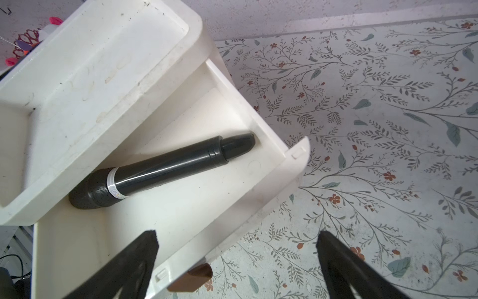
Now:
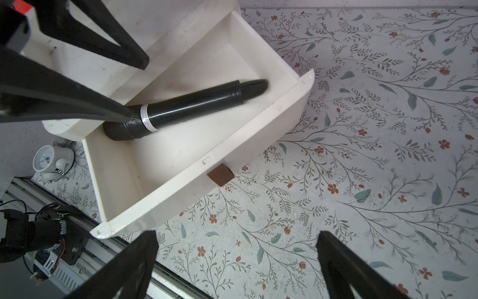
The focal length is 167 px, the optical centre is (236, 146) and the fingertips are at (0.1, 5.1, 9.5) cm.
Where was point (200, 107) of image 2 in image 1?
[174, 171]
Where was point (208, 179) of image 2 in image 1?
[169, 292]
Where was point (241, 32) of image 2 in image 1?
[220, 81]
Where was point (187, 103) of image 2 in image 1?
[158, 166]
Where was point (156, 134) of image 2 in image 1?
[132, 199]
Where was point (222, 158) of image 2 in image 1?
[186, 270]
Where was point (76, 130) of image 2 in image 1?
[22, 217]
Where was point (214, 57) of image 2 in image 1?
[198, 104]
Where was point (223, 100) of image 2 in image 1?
[200, 162]
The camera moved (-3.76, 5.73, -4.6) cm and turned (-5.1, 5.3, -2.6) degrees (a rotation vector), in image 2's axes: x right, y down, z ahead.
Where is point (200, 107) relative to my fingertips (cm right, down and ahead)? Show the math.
In image 1: (174, 171)
Lens distortion: small, but non-square pixels can throw off triangulation
Depth by eye ≈ 23.0 cm
Right of the camera ≈ -5.0 cm
Down from the camera ≈ -5.0 cm
From the fingertips = (right, down, depth) - fingertips = (-5.0, -5.0, 23.0) - (0.1, 5.1, 9.5) = (-5.1, -10.1, 13.5) cm
Between the fingers? no
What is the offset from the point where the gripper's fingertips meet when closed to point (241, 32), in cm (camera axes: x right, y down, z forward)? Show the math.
In image 1: (220, 81)
Lens distortion: small
Corrected for the turn = (220, 81) rotated by (5.1, -5.3, 2.6) degrees = (207, 61)
Disparity in x = 207 - 241 = -34 px
Pixels from centre = 207 - 236 = -29 px
Depth = (focal length × move right - pixels from centre × move ahead) / disparity = (167 × (-3.76) - (-29) × (-4.6)) / (-34) = (-627.92 - 133.4) / (-34) = -761.32 / (-34) = 22.4 cm
Right of the camera ≈ 0.6 cm
Down from the camera ≈ -14.3 cm
From the fingertips = (right, down, depth) - fingertips = (0.6, -14.3, 22.4) - (0.1, 5.1, 9.5) = (0.5, -19.4, 12.9) cm
Between the fingers? no
